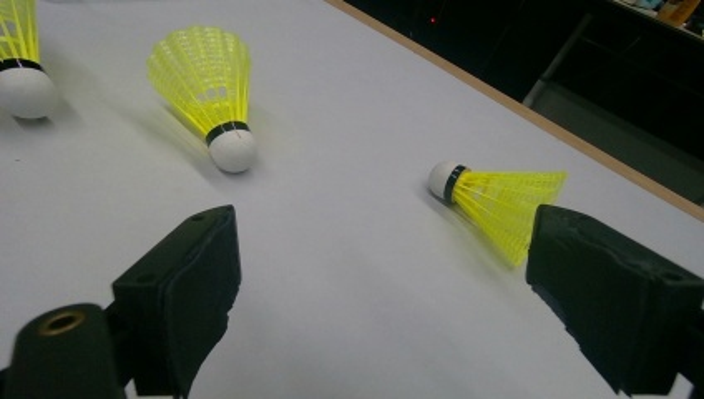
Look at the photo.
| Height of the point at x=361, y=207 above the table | 0.0 cm |
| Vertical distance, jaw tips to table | 7.7 cm |
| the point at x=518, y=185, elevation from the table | 4.6 cm |
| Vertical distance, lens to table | 15.4 cm |
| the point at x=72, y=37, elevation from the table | 0.0 cm |
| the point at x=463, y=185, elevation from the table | 2.4 cm |
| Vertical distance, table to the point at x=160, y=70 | 3.5 cm |
